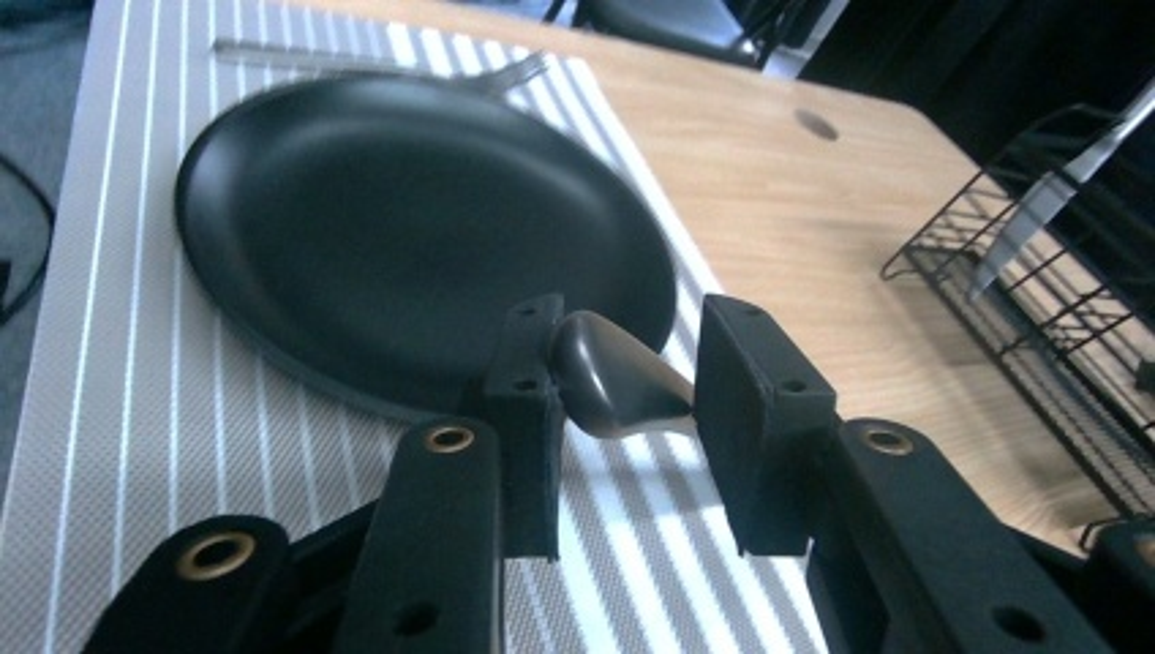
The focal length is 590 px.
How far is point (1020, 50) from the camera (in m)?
1.354
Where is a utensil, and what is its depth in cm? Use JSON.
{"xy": [1063, 192], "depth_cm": 34.7}
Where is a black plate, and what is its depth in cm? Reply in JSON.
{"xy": [409, 232], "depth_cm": 27.3}
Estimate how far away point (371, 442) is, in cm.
21.2
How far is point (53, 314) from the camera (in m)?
0.199
